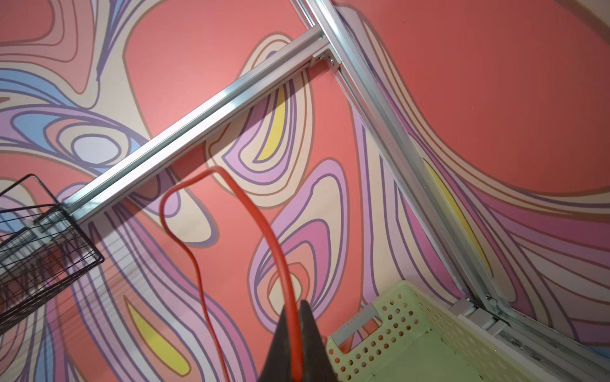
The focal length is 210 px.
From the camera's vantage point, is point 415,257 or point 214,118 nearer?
point 214,118

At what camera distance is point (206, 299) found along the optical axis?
339 mm

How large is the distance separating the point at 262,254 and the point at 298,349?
287mm

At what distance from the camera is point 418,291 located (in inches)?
11.91

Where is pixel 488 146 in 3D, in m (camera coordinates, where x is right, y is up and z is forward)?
(0.201, 0.042, 0.219)

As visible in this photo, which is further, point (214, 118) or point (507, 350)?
point (214, 118)

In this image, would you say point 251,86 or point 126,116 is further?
point 126,116

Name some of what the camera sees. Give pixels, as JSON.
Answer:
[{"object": "red cable", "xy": [264, 231]}]

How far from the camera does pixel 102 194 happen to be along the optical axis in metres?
0.282

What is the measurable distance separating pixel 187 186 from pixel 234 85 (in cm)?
15.7

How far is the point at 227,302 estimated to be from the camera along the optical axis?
34.1cm

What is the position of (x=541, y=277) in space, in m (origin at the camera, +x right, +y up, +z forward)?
(0.298, -0.097, 0.255)

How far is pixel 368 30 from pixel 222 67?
8.26 inches

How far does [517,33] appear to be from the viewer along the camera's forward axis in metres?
0.152

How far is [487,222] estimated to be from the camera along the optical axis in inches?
10.96

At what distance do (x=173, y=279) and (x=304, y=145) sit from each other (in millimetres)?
284

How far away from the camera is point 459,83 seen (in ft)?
0.678

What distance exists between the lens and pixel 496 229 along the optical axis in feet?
0.895
